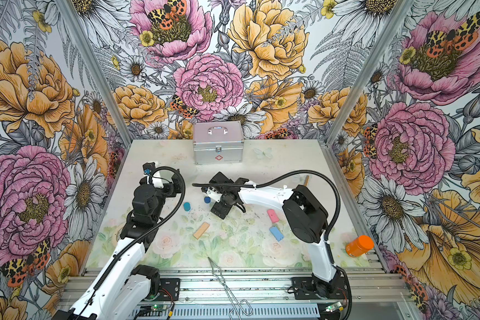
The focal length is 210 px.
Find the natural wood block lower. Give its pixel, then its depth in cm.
(199, 231), 87.6 cm
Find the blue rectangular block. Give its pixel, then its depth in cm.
(279, 238), 85.6 cm
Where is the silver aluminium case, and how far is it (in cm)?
(216, 143), 103.5 cm
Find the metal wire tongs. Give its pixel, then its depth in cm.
(243, 304), 72.5 cm
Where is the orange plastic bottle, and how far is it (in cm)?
(360, 246), 76.7 cm
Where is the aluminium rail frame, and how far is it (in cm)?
(367, 287), 78.4 cm
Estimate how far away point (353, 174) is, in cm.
106.8
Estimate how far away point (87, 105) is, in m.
0.882
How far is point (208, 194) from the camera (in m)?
0.868
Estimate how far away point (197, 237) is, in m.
0.864
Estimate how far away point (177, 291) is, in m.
0.742
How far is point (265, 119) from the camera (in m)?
1.162
